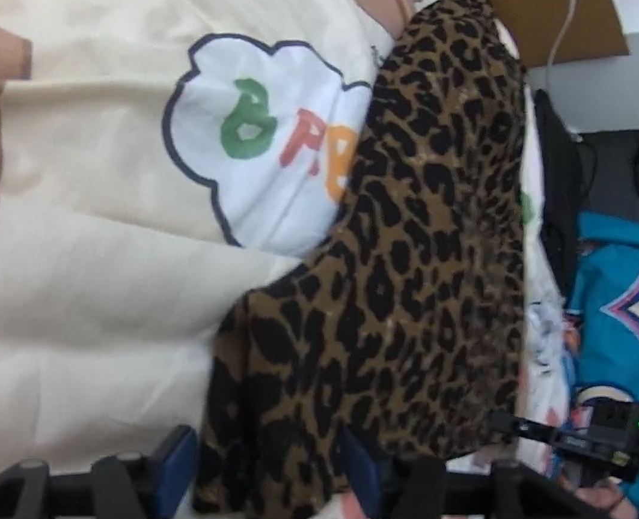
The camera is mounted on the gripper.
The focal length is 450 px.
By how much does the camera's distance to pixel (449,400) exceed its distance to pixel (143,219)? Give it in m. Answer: approximately 0.136m
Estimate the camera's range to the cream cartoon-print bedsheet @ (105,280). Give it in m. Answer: approximately 0.124m
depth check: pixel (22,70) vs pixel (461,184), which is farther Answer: pixel (461,184)
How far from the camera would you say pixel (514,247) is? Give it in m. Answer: approximately 0.407m
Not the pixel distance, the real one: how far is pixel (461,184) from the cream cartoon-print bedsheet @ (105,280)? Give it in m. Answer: approximately 0.218m
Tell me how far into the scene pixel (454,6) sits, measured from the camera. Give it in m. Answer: approximately 0.299m
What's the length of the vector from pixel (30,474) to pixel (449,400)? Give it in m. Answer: approximately 0.257m
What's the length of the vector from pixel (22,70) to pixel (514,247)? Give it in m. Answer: approximately 0.410m
